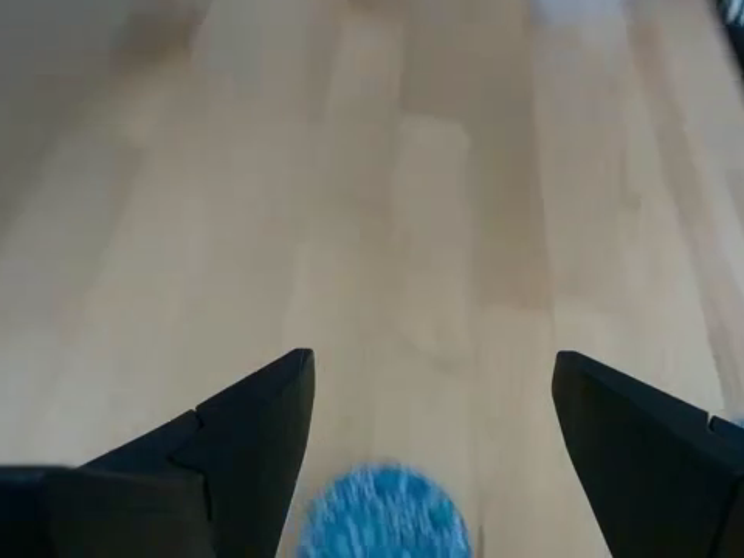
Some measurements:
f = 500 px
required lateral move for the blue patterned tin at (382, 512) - left
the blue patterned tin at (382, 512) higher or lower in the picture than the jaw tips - lower
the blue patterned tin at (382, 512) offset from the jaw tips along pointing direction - 46 mm
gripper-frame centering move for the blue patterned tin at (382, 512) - left 12 mm / down 85 mm
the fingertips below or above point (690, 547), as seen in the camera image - above
